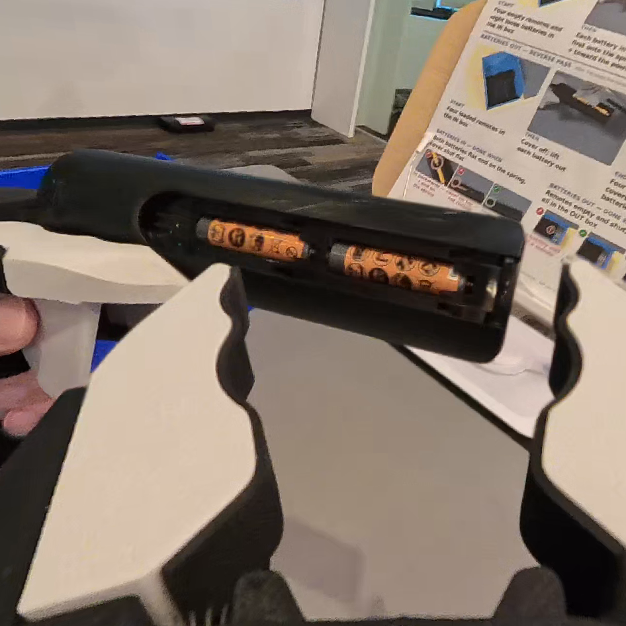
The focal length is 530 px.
The estimated depth of pixel column 547, row 206 from the camera is 43 centimeters.
The actual distance between pixel column 554, row 32 and pixel column 71, row 134 is close to 287 centimeters.
The direct distance between pixel column 547, row 206 and pixel column 34, row 32 works out to 288 centimeters.
The straight-line distance between pixel column 240, row 91 and pixel column 255, row 34 is 35 centimeters.
